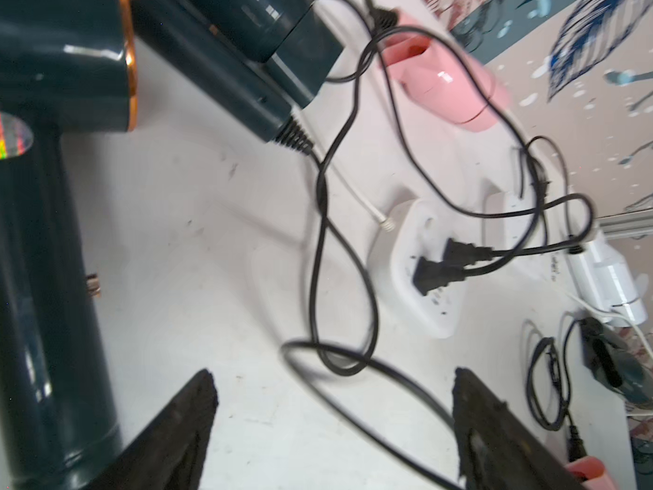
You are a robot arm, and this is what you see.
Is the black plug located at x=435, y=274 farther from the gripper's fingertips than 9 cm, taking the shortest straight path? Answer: yep
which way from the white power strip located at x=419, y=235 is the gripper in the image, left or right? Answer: left
